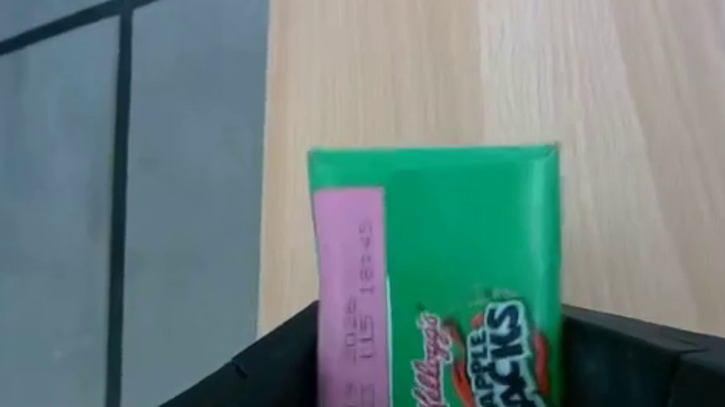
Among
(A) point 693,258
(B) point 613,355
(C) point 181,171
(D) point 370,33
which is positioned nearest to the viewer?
(B) point 613,355

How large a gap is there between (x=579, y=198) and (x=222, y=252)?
119.1 centimetres

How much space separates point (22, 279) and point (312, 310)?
6.211ft

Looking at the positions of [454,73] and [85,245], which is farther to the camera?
[85,245]

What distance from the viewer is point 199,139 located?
4.537 ft

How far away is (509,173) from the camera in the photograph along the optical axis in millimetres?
81

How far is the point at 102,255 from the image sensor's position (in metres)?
1.471

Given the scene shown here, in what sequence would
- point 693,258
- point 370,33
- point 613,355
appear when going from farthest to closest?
point 370,33 > point 693,258 > point 613,355

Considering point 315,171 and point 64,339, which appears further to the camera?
point 64,339

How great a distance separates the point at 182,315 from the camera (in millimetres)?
1302

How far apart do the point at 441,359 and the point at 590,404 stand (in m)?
0.023

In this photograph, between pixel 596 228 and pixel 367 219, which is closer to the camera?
pixel 367 219

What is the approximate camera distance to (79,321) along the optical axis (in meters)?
1.463

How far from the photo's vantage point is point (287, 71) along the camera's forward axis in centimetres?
25.5

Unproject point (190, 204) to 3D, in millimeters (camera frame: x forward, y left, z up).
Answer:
(1358, 463, -4)

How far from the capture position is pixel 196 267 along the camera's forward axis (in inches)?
51.66

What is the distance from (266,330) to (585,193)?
0.153m

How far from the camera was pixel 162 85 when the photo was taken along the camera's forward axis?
4.879 ft

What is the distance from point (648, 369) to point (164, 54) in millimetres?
1637

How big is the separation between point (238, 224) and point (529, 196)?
124.5cm

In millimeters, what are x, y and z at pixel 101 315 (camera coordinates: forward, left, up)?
(1429, 751, -322)

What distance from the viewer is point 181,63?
4.822ft

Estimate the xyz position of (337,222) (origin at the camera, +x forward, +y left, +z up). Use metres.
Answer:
(0.082, 0.004, -0.003)
